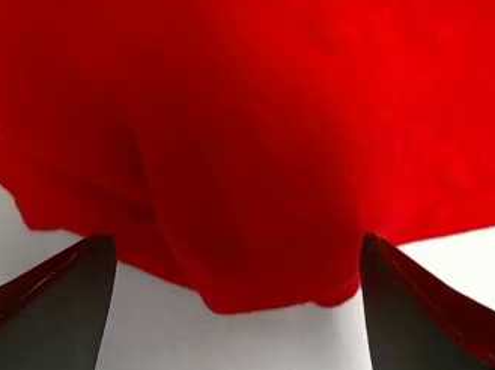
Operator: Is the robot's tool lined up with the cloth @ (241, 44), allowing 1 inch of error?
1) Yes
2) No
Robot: 2)
